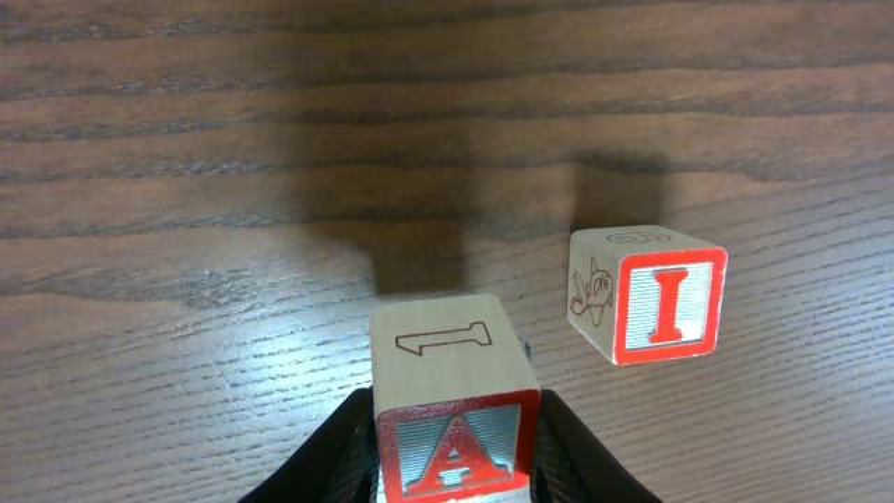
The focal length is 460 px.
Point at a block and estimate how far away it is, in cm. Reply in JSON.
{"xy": [647, 273], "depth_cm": 11.1}
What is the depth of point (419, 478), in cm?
8.4
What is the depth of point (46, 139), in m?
0.110
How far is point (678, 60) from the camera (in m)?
0.130
